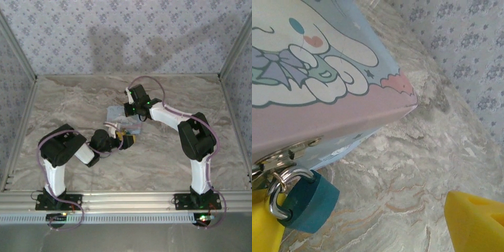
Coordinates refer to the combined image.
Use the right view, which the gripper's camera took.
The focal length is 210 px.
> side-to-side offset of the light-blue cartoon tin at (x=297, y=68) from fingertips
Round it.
Left: 0.02 metres
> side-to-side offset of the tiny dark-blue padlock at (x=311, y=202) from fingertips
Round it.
Left: 0.02 metres
